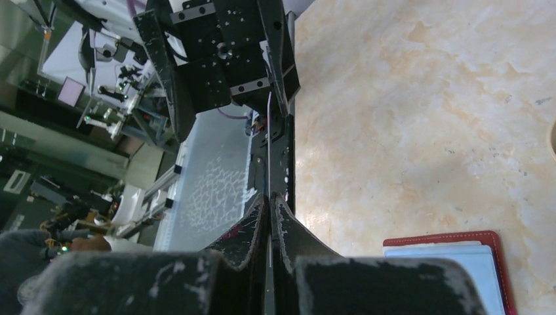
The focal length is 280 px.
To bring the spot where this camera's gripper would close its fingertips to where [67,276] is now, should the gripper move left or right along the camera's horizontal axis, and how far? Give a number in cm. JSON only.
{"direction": "left", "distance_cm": 2.0}

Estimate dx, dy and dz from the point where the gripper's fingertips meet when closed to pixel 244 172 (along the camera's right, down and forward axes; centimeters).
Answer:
(-6.8, 0.6, 45.1)

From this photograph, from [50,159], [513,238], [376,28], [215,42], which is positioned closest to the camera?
[513,238]

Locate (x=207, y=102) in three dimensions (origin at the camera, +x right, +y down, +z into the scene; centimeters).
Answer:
(-7.1, -5.7, 28.4)

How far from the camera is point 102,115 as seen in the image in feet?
11.39

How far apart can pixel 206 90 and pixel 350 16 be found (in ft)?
1.24

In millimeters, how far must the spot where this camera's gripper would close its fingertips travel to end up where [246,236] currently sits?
62

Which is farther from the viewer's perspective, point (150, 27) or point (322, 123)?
point (322, 123)

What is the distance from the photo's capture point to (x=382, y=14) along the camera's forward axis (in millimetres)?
459

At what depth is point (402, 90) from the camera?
0.37 metres

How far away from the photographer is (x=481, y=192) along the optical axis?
0.25 meters

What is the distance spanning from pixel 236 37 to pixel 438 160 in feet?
0.78

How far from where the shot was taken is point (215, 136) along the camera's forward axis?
0.81 metres

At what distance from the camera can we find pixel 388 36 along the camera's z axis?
1.404 feet

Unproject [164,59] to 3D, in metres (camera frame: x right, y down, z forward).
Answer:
(-0.095, -0.084, 0.236)

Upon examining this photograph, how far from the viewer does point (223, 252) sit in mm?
72

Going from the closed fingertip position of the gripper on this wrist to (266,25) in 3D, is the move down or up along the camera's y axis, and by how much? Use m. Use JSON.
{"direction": "up", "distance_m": 0.133}

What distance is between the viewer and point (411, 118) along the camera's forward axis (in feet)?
1.12

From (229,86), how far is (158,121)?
158.92 inches

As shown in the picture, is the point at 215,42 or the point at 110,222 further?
the point at 110,222

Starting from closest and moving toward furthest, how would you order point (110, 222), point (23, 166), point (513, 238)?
point (513, 238) < point (110, 222) < point (23, 166)

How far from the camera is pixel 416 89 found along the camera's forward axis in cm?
35.1

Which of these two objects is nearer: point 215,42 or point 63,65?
point 215,42

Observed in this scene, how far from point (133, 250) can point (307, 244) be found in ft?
4.50

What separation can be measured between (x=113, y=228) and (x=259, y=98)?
87.5cm

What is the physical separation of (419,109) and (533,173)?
0.14 meters

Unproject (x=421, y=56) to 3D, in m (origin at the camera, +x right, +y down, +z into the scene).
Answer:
(0.186, -0.134, 0.365)
